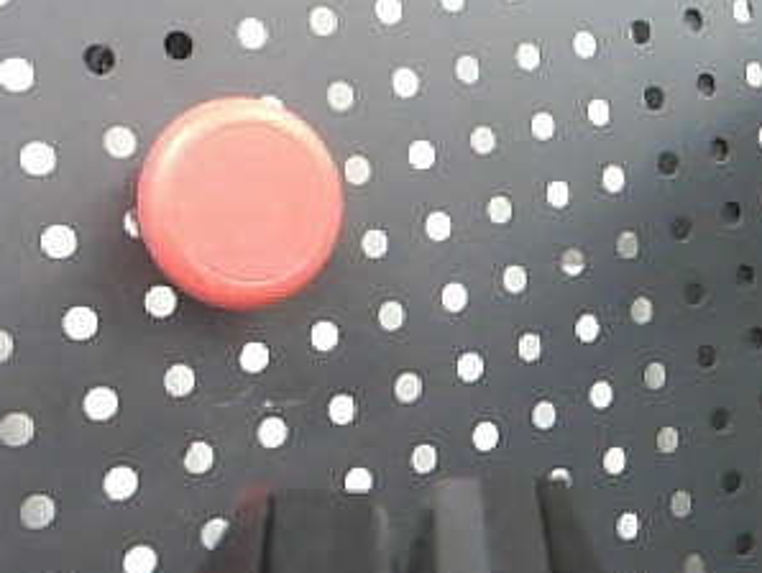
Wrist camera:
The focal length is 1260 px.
[request] If you stood in front of the camera, facing it, which way, right or left, would you turn your head to look straight at the red button near [239, 208]?
[reply] Right
[request] To shove the red button near [239, 208] toward the middle of the image, which side of it do you press on, left or right?
[reply] Left
